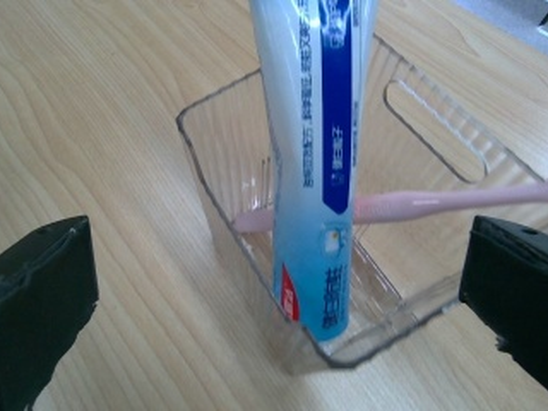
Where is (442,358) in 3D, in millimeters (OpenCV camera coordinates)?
(91, 83, 208)

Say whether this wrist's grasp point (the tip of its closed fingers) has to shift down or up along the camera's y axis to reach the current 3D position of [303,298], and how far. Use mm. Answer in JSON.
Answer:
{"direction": "down", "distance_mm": 33}

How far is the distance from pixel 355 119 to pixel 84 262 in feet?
0.329

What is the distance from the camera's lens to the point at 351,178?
142mm

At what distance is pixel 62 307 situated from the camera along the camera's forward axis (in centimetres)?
6.9

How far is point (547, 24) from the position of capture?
1312mm

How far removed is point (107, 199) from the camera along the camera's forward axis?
24.3 cm

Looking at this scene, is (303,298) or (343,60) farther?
(303,298)

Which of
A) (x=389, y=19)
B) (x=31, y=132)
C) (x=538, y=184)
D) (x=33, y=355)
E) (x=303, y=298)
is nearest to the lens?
(x=33, y=355)

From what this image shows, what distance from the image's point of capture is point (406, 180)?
184 mm

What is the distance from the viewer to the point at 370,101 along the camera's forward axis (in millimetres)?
175

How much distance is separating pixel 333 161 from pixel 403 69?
53 millimetres

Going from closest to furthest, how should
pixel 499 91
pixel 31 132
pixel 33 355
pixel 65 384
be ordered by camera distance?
pixel 33 355 < pixel 65 384 < pixel 31 132 < pixel 499 91

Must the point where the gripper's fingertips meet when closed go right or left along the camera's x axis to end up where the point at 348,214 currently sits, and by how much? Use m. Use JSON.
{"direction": "right", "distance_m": 0.029}

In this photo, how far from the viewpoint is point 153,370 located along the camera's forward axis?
194mm

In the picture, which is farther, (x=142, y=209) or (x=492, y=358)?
(x=142, y=209)

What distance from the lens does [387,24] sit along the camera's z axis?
34.7cm

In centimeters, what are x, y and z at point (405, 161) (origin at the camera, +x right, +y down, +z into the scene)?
(6.1, -2.1, 18.0)

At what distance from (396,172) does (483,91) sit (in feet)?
0.593

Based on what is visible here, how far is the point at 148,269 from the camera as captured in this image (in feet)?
0.725

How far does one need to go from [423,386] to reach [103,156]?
24.6cm

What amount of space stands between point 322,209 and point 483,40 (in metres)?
0.299

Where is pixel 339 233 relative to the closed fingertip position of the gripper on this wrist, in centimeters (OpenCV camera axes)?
(2.6, 0.5, 3.5)

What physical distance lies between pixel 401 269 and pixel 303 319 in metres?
0.093

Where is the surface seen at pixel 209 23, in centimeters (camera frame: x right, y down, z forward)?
(-5.9, -16.8, 33.7)

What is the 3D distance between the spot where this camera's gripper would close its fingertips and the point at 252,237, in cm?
12.0

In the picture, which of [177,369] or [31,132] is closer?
[177,369]
